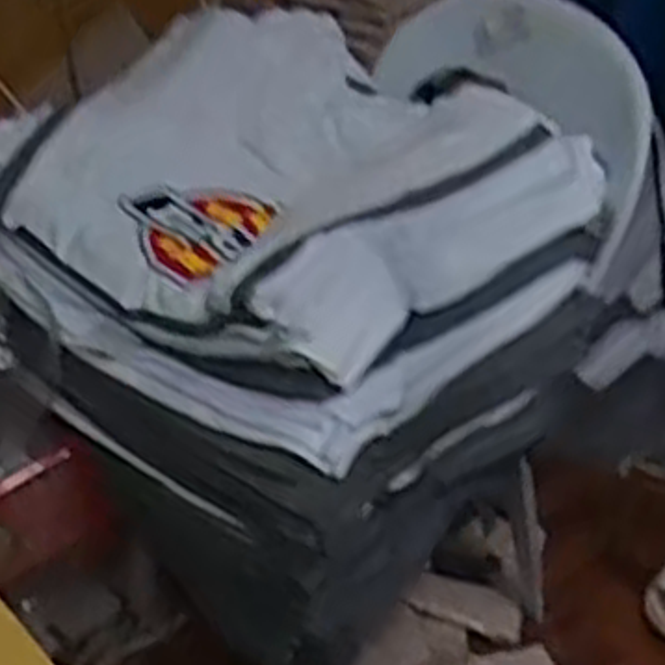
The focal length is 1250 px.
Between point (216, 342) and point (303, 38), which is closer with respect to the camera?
point (216, 342)

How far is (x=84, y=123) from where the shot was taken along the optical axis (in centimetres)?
122.8

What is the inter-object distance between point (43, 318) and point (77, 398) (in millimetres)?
85

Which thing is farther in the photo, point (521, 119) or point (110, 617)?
point (110, 617)

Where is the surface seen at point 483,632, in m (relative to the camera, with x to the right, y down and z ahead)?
(0.202, 0.400, 1.645)

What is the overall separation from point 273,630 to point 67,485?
0.300 metres

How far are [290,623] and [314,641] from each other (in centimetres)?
3.4

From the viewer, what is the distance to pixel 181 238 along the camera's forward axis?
3.944 ft

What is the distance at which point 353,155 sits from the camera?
1.225m

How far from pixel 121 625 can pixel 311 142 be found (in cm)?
74.8

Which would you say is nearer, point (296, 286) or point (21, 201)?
point (296, 286)

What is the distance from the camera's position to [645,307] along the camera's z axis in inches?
74.52

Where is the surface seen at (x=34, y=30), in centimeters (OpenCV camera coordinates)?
(-34.0, -34.2, 145.6)

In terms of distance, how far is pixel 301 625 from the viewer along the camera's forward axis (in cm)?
113.2

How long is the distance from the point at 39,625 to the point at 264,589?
0.623 meters

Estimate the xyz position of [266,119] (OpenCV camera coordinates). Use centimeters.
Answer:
(-6.7, -21.2, 128.1)

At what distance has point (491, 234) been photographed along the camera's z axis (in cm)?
111.5

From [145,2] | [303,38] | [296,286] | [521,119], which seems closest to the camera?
[296,286]

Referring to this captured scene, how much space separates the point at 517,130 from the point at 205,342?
0.342 meters

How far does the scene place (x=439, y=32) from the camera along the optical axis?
1381 millimetres

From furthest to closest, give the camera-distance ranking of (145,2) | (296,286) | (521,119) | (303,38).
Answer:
(145,2), (303,38), (521,119), (296,286)

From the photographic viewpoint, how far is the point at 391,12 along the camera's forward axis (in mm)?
1735

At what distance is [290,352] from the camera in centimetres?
101.4
